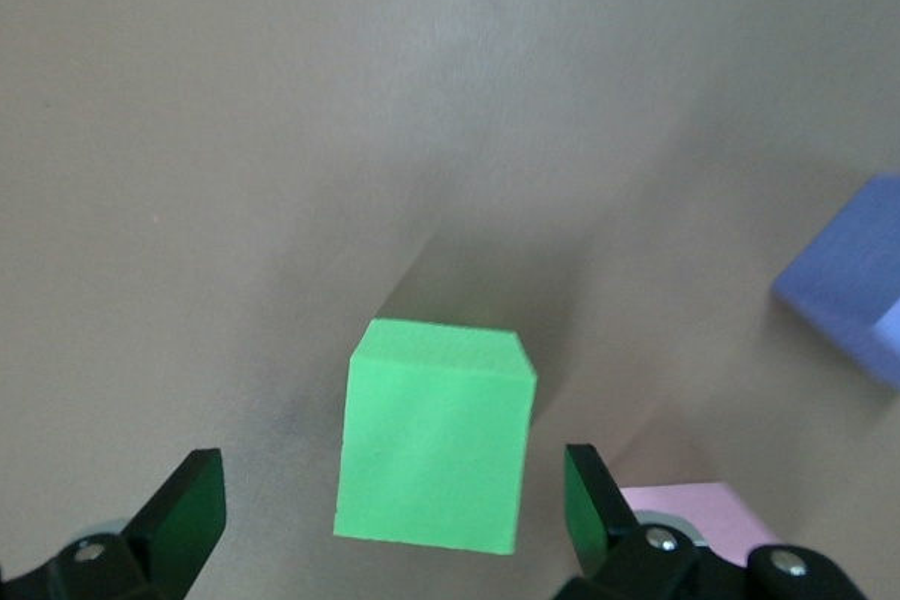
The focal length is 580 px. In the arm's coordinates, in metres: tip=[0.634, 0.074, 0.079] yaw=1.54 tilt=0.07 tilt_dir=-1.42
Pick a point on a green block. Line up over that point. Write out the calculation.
Green block: pixel (435, 436)
Spot straight below the gripper: (403, 419)
Error right in the image ≈ 0.010 m
Error up in the image ≈ -0.006 m
Image right, in the arm's axes = (cos(yaw), sin(yaw)) = (cos(1.54), sin(1.54)) = (0.031, 1.000)
Image up, in the arm's axes = (-sin(yaw), cos(yaw)) = (-1.000, 0.031)
Move = error right · image right + error up · image up = 0.010 · (0.031, 1.000) + (-0.006) · (-1.000, 0.031) = (0.006, 0.010) m
Goal = tip + move = (0.634, 0.074) + (0.006, 0.010) = (0.640, 0.084) m
Length of the move = √(0.006² + 0.010²) = 0.012 m
Lined up to begin with (within 0.02 m)? 0.012 < 0.02, so yes
